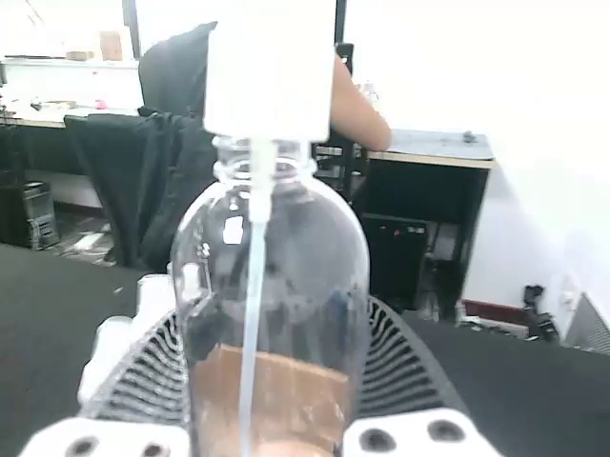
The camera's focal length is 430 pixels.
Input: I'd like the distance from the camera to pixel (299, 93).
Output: about 10.8 centimeters
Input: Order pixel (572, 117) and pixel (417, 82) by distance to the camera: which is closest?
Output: pixel (572, 117)
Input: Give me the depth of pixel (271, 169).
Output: about 11.6 centimeters
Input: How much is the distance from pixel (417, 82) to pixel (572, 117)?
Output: about 60.0 centimeters
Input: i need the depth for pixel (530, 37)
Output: about 155.3 centimeters
